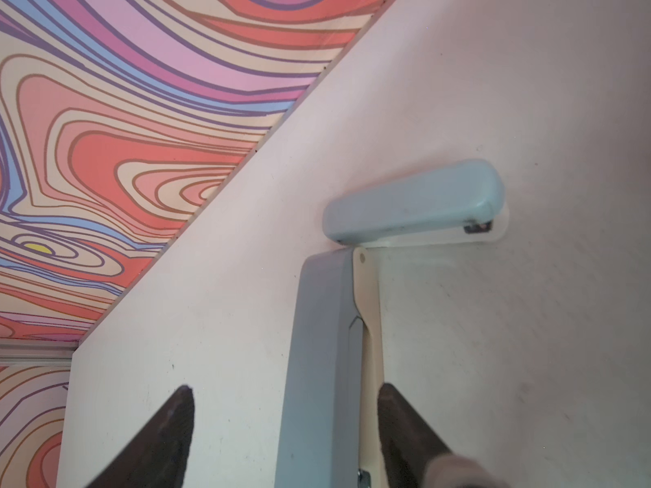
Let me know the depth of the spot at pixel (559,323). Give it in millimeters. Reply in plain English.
Looking through the camera, the spot at pixel (559,323) is about 155 millimeters away.
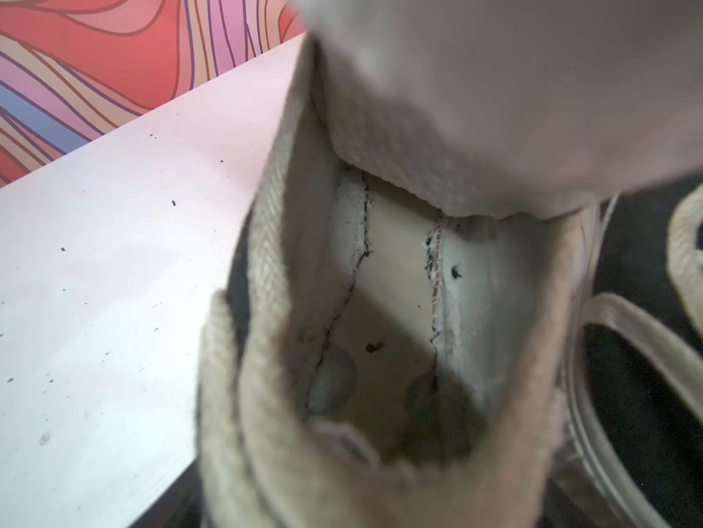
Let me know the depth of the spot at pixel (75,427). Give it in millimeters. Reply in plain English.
Looking through the camera, the spot at pixel (75,427) is about 147 millimeters away.
